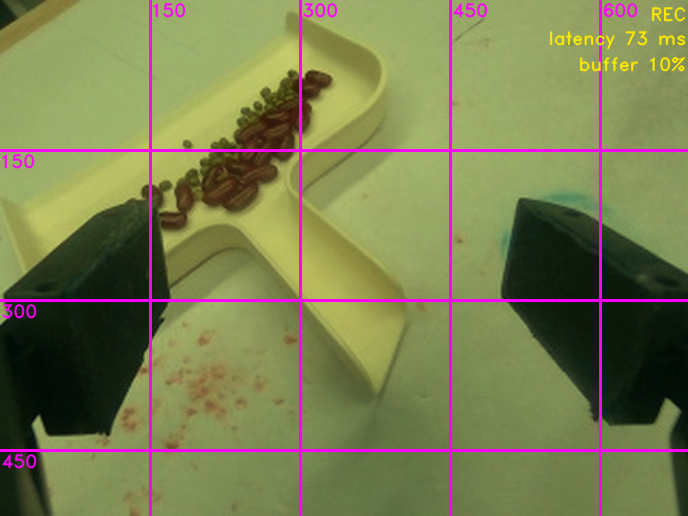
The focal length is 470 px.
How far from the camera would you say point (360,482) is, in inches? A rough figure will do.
5
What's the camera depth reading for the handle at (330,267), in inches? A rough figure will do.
7
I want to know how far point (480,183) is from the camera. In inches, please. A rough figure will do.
7
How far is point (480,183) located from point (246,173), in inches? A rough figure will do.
4
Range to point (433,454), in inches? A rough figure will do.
5
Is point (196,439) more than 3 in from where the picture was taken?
Yes.
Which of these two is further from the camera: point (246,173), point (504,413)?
point (246,173)
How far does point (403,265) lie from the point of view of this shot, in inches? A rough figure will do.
7
